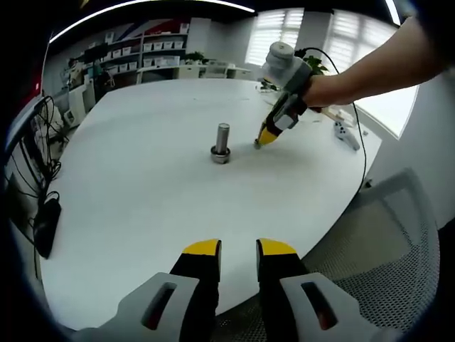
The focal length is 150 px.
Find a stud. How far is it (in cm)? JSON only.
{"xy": [222, 143], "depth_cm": 24.8}
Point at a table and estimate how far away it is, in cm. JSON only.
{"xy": [142, 214], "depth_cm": 16.8}
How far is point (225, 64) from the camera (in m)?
2.576
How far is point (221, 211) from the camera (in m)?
0.197
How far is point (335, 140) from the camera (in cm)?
50.0
